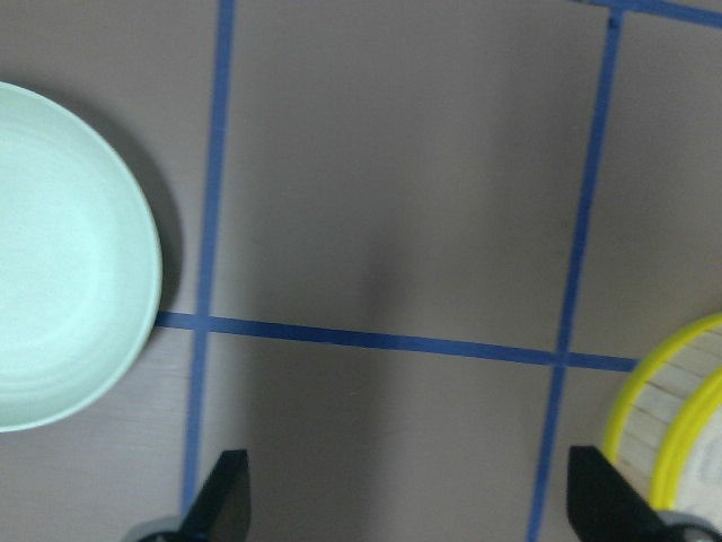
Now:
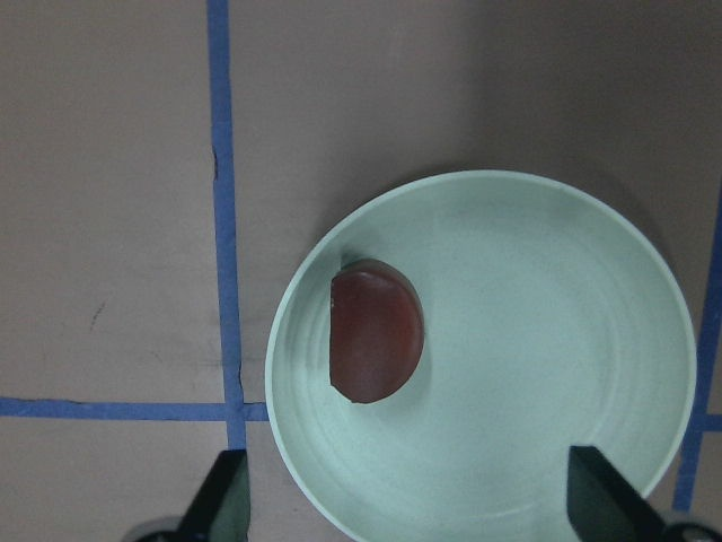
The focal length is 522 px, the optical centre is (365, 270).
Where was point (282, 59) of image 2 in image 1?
out of view
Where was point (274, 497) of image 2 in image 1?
out of view
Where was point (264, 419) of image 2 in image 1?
out of view
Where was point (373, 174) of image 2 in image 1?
out of view
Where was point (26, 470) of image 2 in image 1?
out of view
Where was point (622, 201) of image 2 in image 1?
[108, 123]
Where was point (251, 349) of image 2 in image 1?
out of view
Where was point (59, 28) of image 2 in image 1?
out of view
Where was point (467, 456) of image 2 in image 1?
out of view
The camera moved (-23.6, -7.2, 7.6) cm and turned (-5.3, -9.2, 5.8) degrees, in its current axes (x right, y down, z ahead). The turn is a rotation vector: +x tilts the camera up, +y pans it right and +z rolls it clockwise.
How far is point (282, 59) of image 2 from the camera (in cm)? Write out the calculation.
Match in image 1: out of view, so can't triangulate
Depth ≈ 24.3 cm
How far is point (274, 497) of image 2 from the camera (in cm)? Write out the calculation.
Match in image 1: out of view, so can't triangulate
Depth ≈ 28.9 cm
